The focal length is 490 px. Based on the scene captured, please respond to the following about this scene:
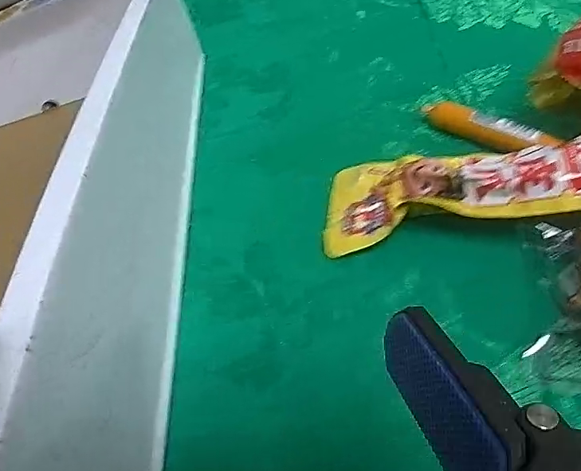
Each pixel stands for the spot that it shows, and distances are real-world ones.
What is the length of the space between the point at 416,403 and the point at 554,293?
126 millimetres

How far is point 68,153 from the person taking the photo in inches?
6.78

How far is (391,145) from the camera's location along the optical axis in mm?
282

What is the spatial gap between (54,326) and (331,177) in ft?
0.602

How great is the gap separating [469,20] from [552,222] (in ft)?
0.727

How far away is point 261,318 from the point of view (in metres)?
0.224

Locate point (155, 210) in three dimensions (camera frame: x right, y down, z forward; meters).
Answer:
(-0.064, -0.011, 0.226)

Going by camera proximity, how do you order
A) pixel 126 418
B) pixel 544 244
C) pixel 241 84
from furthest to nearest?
pixel 241 84 > pixel 544 244 > pixel 126 418

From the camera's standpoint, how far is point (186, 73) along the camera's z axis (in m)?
0.337

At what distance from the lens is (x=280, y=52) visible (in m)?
0.391

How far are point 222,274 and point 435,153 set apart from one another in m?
0.135

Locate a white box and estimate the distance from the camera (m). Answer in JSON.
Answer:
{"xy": [88, 259], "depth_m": 0.155}

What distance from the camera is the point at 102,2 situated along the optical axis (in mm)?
340

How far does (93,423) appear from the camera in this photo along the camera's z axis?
0.461 feet

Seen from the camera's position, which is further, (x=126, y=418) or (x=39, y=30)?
(x=39, y=30)

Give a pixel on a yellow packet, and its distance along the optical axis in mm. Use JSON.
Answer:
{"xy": [478, 191], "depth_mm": 215}

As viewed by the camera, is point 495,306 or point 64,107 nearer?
point 495,306

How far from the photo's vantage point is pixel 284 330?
8.55 inches

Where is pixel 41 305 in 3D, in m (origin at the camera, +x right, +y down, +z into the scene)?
(-0.068, 0.022, 0.124)
